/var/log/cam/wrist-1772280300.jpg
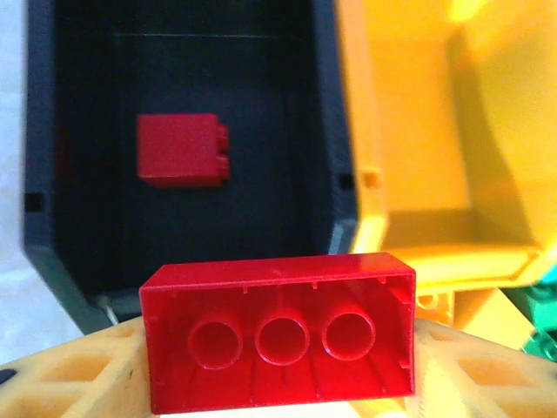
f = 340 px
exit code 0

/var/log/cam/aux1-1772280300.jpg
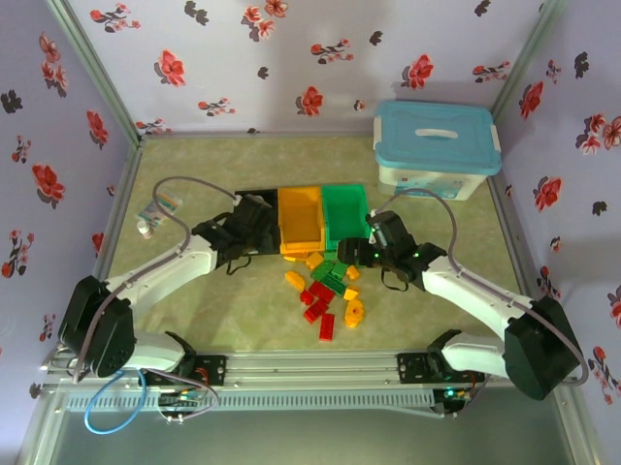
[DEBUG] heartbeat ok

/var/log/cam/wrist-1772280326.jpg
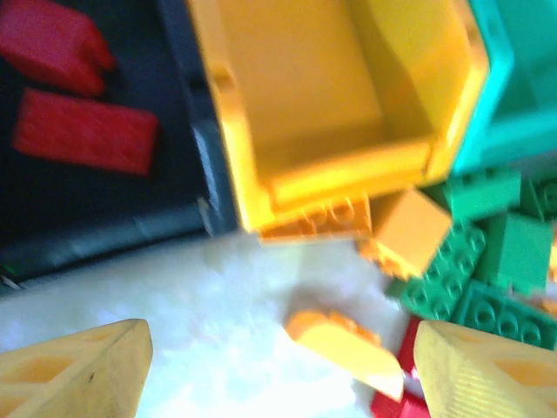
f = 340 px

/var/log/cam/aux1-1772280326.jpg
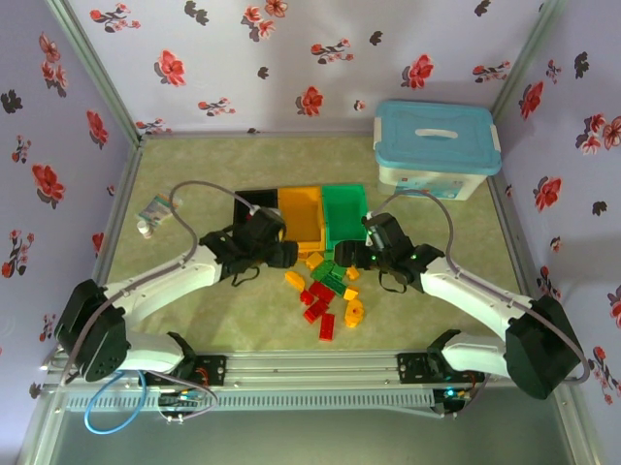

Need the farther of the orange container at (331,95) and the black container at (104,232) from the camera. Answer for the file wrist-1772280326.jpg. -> The orange container.
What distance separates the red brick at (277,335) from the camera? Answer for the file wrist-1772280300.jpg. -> 8.4 centimetres.
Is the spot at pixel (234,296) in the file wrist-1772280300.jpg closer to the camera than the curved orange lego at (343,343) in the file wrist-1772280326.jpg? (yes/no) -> Yes.
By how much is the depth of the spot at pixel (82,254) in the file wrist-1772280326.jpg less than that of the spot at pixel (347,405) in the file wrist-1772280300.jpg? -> 4.4 centimetres.
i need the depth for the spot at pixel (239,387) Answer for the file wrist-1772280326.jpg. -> 19.4 centimetres.
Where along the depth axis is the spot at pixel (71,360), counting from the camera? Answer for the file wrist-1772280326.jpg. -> 6.8 centimetres.
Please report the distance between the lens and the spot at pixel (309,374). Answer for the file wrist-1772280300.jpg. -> 8.6 centimetres.
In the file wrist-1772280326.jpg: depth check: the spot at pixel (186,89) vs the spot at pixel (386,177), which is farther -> The spot at pixel (386,177).
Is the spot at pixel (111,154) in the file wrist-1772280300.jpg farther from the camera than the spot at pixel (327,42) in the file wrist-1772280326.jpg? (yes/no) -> No.
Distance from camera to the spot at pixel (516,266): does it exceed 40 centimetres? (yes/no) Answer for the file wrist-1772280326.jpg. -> No.
